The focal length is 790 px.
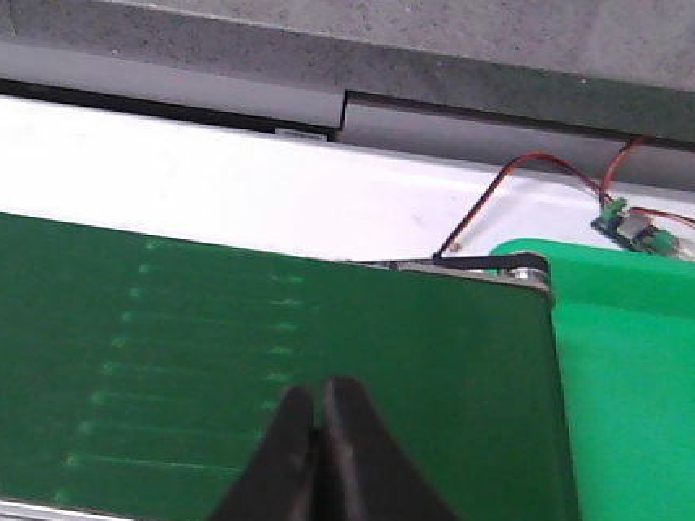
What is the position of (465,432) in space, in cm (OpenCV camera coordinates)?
(5.0, 7.3, 34.3)

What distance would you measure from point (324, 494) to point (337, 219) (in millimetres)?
432

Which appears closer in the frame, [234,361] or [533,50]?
[234,361]

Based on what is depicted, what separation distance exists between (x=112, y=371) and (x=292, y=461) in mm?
275

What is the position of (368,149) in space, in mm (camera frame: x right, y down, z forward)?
(15, -81, 574)

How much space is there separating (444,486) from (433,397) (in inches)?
1.65

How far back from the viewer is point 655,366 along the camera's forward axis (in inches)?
18.05

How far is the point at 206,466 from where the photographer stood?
0.321 m

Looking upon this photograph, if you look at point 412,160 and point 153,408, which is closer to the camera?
point 153,408

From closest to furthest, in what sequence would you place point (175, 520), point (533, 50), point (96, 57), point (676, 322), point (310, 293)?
point (175, 520), point (310, 293), point (676, 322), point (533, 50), point (96, 57)

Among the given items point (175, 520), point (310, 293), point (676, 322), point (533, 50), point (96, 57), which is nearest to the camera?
point (175, 520)

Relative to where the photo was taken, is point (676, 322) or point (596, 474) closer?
point (596, 474)

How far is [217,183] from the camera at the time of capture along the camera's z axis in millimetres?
530

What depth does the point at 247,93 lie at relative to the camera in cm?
56.6

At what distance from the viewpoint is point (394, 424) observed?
343 mm

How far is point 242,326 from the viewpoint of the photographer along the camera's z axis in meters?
0.370

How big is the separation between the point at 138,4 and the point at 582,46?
0.961 ft

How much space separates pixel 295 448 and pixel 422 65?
0.447m

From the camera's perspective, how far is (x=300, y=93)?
1.842ft

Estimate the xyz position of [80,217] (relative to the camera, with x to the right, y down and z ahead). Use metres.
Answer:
(-0.168, -0.027, 0.496)

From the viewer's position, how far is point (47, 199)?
503 millimetres

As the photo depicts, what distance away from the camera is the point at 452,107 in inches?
21.66

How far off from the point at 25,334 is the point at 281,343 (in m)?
0.114
